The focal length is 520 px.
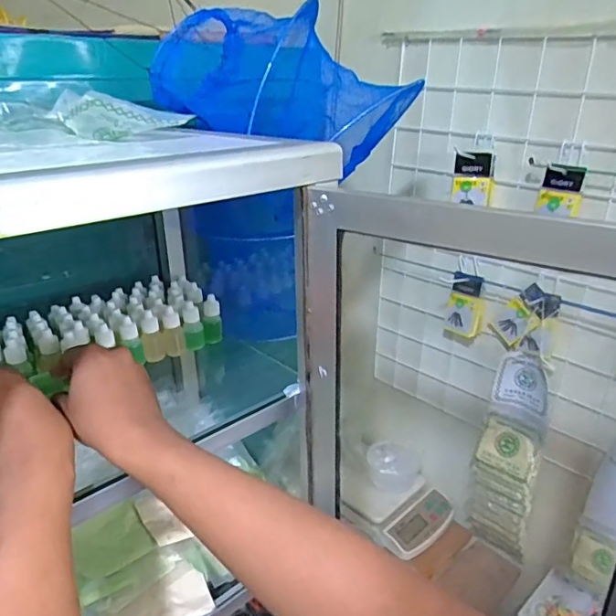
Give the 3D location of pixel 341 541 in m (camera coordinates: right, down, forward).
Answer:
(0.022, 0.151, 0.339)

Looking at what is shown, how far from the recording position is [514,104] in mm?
687

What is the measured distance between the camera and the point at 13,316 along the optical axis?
55.9cm

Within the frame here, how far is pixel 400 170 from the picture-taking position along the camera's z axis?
838 millimetres

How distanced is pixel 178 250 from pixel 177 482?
0.35 m

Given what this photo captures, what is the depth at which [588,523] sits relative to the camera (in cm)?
75.3

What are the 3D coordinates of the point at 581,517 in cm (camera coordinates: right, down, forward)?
(39.6, 30.3, 75.9)

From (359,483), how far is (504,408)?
29.2cm

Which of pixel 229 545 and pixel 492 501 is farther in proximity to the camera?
pixel 492 501

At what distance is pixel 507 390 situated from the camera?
0.80 metres

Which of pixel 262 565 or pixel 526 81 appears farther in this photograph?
pixel 526 81

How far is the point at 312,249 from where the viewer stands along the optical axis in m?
0.43

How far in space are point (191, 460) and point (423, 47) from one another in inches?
25.93

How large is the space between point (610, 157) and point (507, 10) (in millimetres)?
226

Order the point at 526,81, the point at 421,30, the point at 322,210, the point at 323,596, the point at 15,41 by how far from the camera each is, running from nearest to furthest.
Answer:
the point at 323,596 < the point at 322,210 < the point at 15,41 < the point at 526,81 < the point at 421,30

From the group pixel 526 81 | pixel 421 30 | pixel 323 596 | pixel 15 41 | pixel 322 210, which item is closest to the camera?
pixel 323 596

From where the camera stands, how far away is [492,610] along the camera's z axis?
84.9 cm

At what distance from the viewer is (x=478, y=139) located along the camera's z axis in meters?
0.73

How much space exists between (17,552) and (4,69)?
0.48 meters

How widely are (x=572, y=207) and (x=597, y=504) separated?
1.374 ft

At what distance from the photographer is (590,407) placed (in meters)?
0.73

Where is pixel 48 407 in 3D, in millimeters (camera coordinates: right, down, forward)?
(-197, 75, 398)

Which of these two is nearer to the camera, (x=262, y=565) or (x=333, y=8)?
(x=262, y=565)
